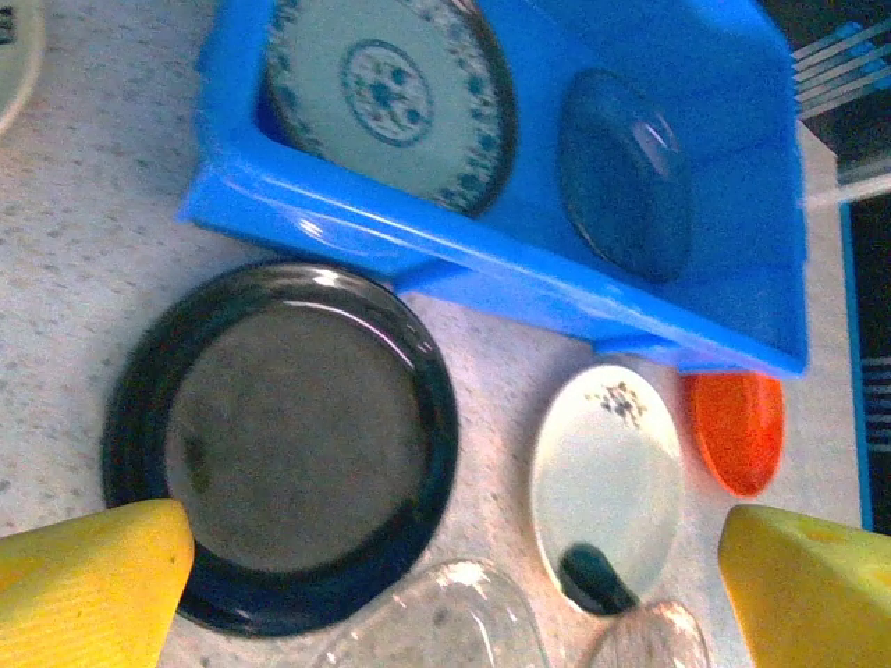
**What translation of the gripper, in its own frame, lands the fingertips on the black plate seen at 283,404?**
left by 7.2 centimetres, down by 5.8 centimetres, forward by 12.2 centimetres

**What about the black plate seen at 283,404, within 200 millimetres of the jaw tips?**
yes

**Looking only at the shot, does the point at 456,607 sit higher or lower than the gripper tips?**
lower

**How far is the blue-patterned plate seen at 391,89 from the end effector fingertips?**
about 23.8 centimetres

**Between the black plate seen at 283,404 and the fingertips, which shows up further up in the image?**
the black plate seen at 283,404

